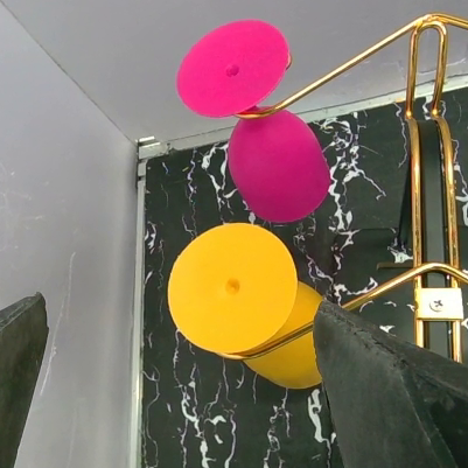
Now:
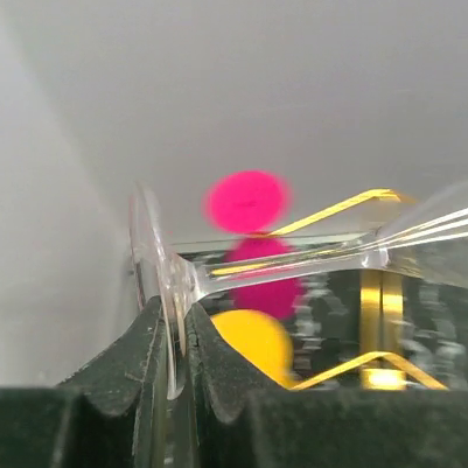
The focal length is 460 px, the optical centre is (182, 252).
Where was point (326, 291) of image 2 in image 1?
[355, 172]
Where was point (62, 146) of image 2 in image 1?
[4, 35]
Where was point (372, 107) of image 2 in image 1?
out of view
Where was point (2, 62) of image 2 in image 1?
out of view
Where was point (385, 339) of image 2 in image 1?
[436, 244]
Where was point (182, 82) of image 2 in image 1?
out of view
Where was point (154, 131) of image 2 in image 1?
out of view
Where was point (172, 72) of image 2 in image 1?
out of view
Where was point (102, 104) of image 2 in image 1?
out of view
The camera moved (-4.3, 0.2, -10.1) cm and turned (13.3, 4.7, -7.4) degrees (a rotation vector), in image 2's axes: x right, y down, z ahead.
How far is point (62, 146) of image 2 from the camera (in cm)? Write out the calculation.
In image 1: (4, 35)
Lens distortion: small
Corrected for the turn = (4, 35) rotated by (-13.3, -4.7, 7.4) degrees = (-2, 128)
Parallax in x = -2 − 62 = -64 px
Pixels from centre = -2 − 182 = -184 px
Depth = (focal length × move right − pixels from centre × move ahead) ÷ parallax = (460 × (-4.3) − (-184) × (-10.1)) ÷ (-64) = (-1978 − 1858.4) ÷ (-64) = -3836.4 ÷ (-64) = 59.9 cm
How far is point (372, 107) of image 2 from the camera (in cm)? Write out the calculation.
In image 1: out of view, so can't triangulate
Depth ≈ 55.1 cm
